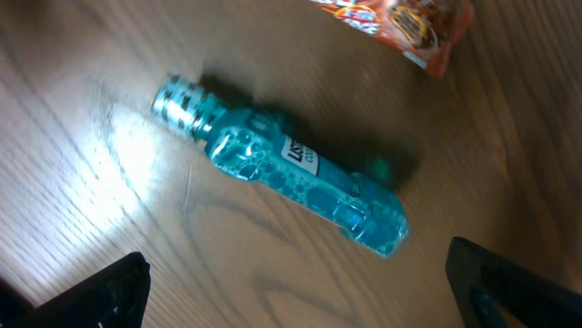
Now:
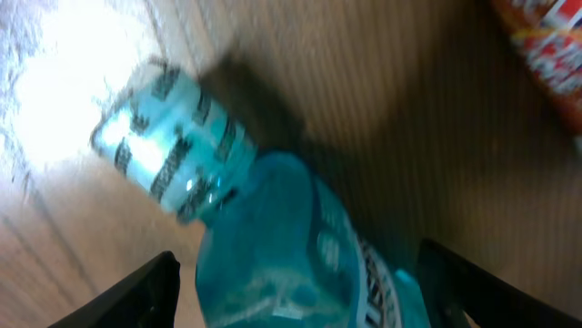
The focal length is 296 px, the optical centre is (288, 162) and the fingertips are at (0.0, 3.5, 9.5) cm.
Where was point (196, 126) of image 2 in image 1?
[189, 92]
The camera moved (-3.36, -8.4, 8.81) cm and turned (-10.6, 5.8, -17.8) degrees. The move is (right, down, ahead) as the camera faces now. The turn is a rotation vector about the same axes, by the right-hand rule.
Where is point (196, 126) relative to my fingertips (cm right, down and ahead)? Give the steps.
Match in image 1: (189, 92)
Lens distortion: small
Without the rotation = (189, 92) rotated by (10.6, -5.8, 17.8) degrees = (185, -8)
Disparity in y = -8 − 126 = -134 px
Pixels from centre = -8 − 162 = -170 px
Depth = (focal length × move down − pixels from centre × move ahead) ÷ disparity = (296 × (-8.4) − (-170) × 8.81) ÷ (-134) = (-2486.4 − (-1497.7)) ÷ (-134) = -988.7 ÷ (-134) = 7.4 cm
Right of the camera = (x − centre x) × depth ÷ focal length = (196 − 288) × 7.4 ÷ 296 = -2.3 cm
Down from the camera = (y − centre y) × depth ÷ focal length = (126 − 162) × 7.4 ÷ 296 = -0.9 cm
From the fingertips = (right, down, depth) − fingertips = (-2.3, -0.9, 7.4) − (0.0, 3.5, 9.5) = (-2.3, -4.4, -2.1) cm
Between the fingers? no
